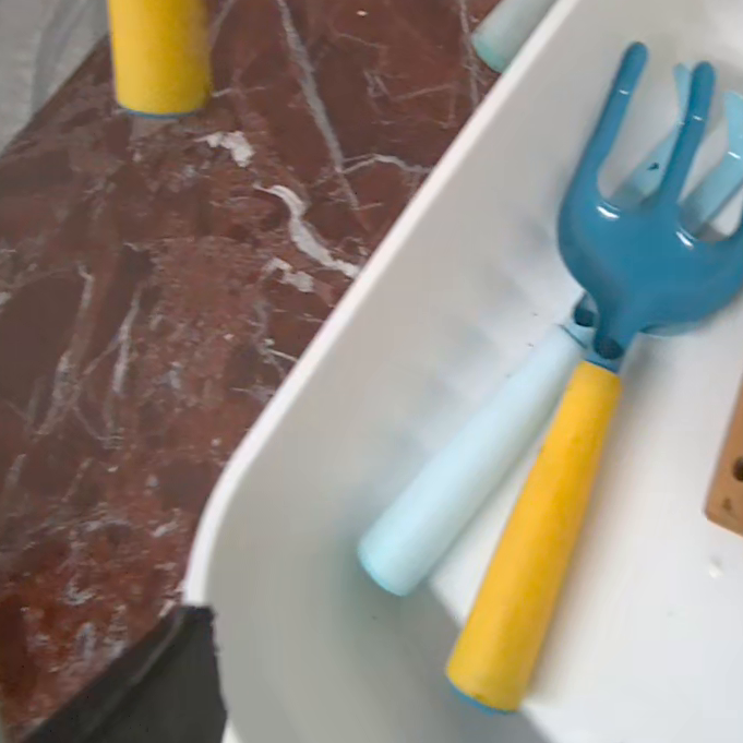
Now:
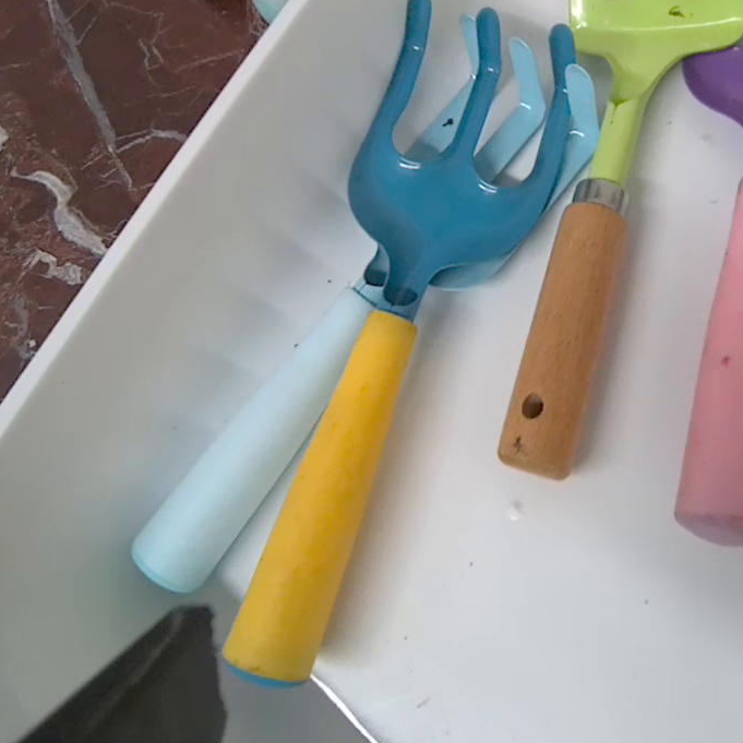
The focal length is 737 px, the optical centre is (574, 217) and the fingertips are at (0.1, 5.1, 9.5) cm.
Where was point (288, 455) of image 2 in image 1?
[496, 482]
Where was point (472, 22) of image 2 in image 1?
[687, 72]
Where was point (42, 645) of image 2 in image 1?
[283, 627]
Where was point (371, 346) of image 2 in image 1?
[581, 397]
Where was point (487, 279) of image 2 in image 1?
[694, 328]
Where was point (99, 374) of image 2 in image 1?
[342, 389]
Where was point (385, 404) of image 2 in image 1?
[592, 453]
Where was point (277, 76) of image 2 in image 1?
[509, 119]
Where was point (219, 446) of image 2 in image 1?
[436, 466]
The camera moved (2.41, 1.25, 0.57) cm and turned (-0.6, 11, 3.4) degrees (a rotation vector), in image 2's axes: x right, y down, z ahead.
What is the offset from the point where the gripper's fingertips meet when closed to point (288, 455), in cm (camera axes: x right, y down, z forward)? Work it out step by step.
Match in image 1: (496, 482)
Lens distortion: small
Corrected for the turn = (496, 482) rotated by (0.6, -11, -3.4) degrees = (365, 492)
Disparity in x = 365 - 288 = 77 px
Pixels from centre = 365 - 574 = -209 px
Depth = (focal length × move right - pixels from centre × move ahead) / disparity = (737 × 2.41 - (-209) × 0.57) / 77 = (1776.17 - (-119.13)) / 77 = 1895.3 / 77 = 24.6 cm
Right of the camera ≈ -9.6 cm
Down from the camera ≈ 7.4 cm
Offset = (right, down, depth) - fingertips = (-9.6, 7.4, 24.6) - (0.1, 5.1, 9.5) = (-9.7, 2.3, 15.1) cm
Between the fingers? no
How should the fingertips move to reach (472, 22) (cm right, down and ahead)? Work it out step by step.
Match in image 1: (687, 72)
Lens distortion: small
Corrected for the turn = (687, 72) rotated by (0.6, -11, -3.4) degrees = (536, 63)
Disparity in x = 536 - 472 = 64 px
Pixels from centre = 536 - 574 = -38 px
Depth = (focal length × move right - pixels from centre × move ahead) / disparity = (737 × 2.41 - (-38) × 0.57) / 64 = (1776.17 - (-21.66)) / 64 = 1797.83 / 64 = 28.1 cm
Right of the camera ≈ -3.9 cm
Down from the camera ≈ -6.9 cm
Offset = (right, down, depth) - fingertips = (-3.9, -6.9, 28.1) - (0.1, 5.1, 9.5) = (-4.0, -12.0, 18.6) cm
Between the fingers? no
